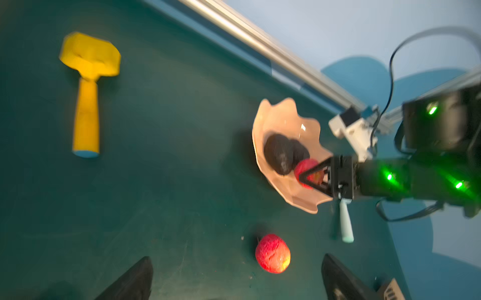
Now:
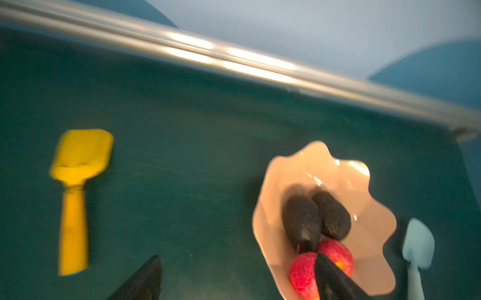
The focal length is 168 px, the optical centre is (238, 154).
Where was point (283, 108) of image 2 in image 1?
[262, 80]
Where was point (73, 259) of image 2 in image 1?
[89, 138]
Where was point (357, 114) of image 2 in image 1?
[309, 100]
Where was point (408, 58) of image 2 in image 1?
[340, 61]
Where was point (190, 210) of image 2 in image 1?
[194, 131]
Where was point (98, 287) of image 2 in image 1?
[106, 176]
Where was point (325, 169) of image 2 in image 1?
[293, 121]
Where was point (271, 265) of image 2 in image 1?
[263, 169]
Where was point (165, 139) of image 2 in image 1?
[172, 71]
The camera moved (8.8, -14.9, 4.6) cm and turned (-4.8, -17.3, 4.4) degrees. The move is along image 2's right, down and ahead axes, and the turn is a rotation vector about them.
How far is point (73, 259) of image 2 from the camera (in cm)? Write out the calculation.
Same point in image 1: (89, 138)
Lens distortion: small, but non-square pixels can throw off triangulation
Estimated depth ≈ 20.8 cm
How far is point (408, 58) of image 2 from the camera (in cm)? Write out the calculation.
Same point in image 1: (340, 61)
Lens distortion: small, but non-square pixels can throw off triangulation
Estimated depth ≈ 31.2 cm
